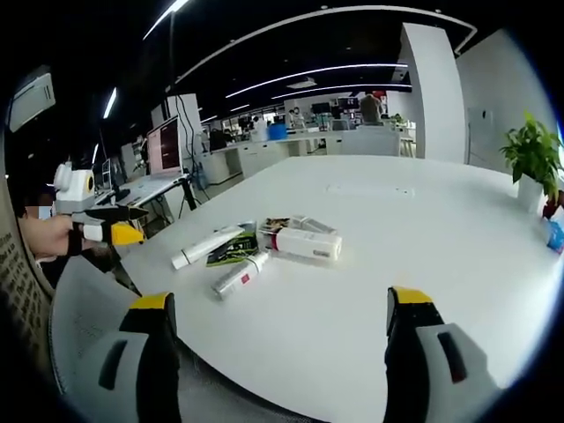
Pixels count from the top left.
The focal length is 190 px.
**Question:** Estimate the true distance between point x=387, y=108 and point x=194, y=93.
**Answer:** 5.47 m

**Question:** distance from point x=210, y=59 to point x=324, y=218?
**Answer:** 3.83 m

**Question:** Would you say point x=210, y=59 lies more than 5 m from where the camera is? Answer yes or no.
**Answer:** no

**Question:** Of point x=194, y=93 and point x=271, y=315, which lies nearer to the camera?
**Answer:** point x=271, y=315

**Question:** how far away is point x=269, y=162 from the camera in this shot
**Answer:** 2.82 m

**Question:** Give me the direct distance from point x=269, y=162 to point x=206, y=177.
**Answer:** 1.66 m

**Question:** Work out how far point x=387, y=108 is from the camera's viewpoint.
**Answer:** 4.22 m

